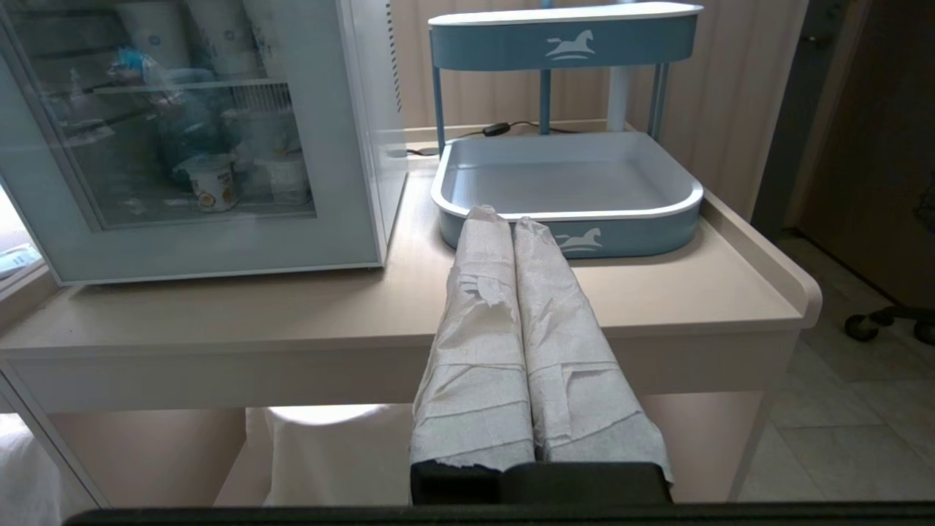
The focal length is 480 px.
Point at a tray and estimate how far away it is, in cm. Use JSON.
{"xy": [599, 185], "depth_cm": 74.9}
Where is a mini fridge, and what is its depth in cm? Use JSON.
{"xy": [144, 161], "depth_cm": 52.2}
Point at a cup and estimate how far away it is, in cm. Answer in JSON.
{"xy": [229, 30], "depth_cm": 59.2}
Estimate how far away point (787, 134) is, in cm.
206.2
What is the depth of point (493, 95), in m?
1.01
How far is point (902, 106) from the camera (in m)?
1.82
